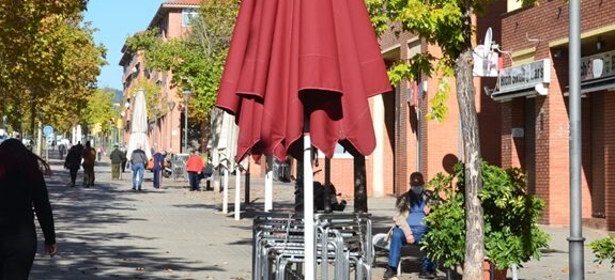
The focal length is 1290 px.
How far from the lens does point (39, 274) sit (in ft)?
50.8

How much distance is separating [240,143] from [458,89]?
4323 millimetres

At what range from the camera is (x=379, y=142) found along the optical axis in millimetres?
42682

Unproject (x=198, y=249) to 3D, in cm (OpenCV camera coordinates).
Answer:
(-171, 172, 2022)

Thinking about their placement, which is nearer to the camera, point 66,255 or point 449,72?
point 449,72

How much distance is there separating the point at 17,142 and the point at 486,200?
18.3 feet

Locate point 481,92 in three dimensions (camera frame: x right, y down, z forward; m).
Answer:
(4.39, -1.20, 32.91)

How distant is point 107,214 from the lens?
30991 millimetres

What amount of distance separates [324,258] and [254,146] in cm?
99

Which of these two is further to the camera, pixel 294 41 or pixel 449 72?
pixel 449 72

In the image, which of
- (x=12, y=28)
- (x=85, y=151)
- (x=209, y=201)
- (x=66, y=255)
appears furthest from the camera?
(x=85, y=151)

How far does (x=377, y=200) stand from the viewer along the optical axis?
40130 millimetres

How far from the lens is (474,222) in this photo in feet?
43.3

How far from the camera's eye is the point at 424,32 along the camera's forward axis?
13751 mm

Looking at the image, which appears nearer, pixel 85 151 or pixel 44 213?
pixel 44 213

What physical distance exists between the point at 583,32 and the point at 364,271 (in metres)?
16.4

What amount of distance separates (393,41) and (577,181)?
28.8 meters

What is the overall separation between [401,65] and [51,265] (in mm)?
5277

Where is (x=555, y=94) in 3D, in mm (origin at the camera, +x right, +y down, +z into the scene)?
(4953, -905, 26141)

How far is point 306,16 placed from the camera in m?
9.58

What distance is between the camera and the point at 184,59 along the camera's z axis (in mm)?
41186

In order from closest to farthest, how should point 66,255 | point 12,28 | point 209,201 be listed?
point 66,255 → point 12,28 → point 209,201

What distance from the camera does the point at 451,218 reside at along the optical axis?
44.4 ft
